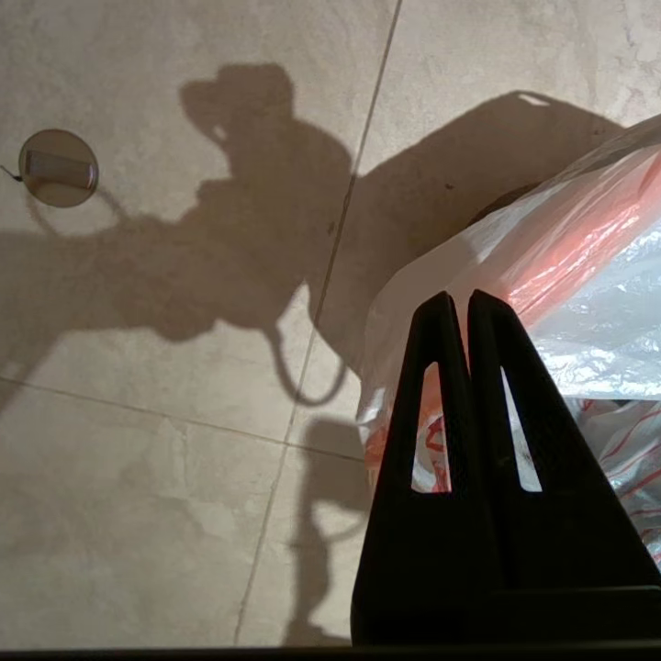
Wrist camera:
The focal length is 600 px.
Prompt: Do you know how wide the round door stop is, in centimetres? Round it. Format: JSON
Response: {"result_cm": 6}

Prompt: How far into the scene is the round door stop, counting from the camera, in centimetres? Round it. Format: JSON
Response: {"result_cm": 47}

